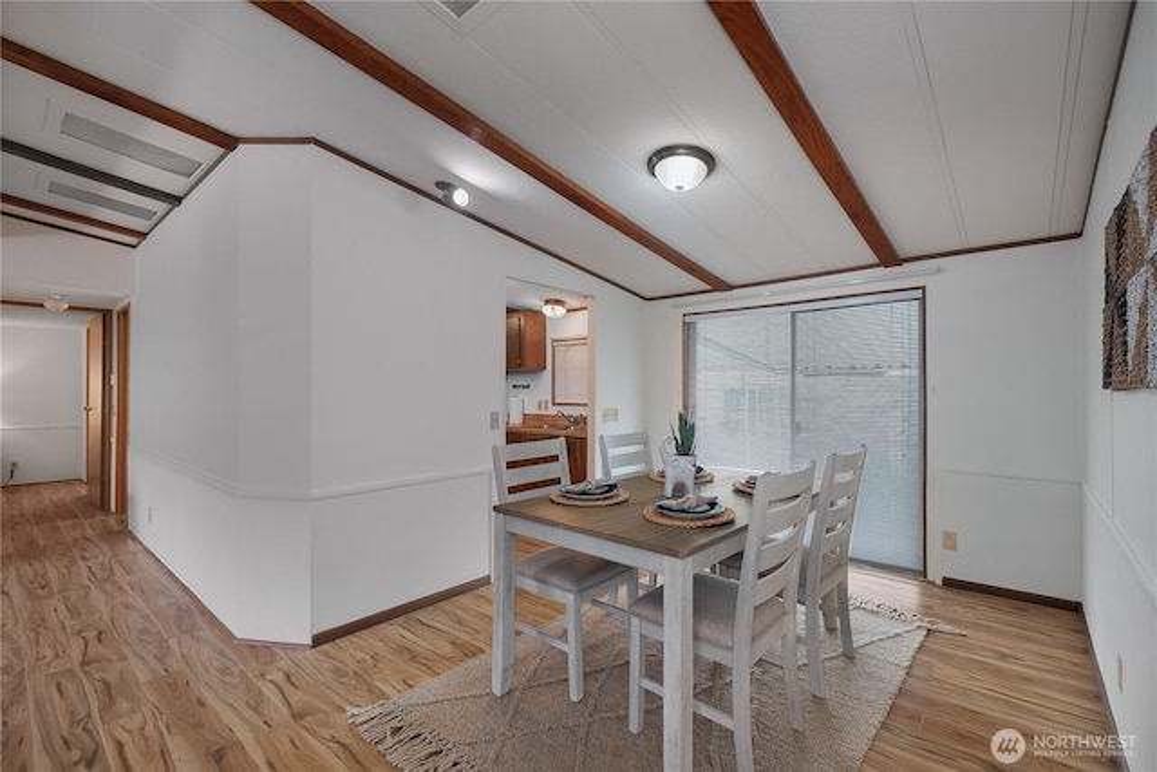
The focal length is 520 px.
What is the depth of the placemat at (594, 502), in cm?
212.3
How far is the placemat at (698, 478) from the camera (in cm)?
266.7
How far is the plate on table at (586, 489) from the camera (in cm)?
220.7
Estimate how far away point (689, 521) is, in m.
1.810
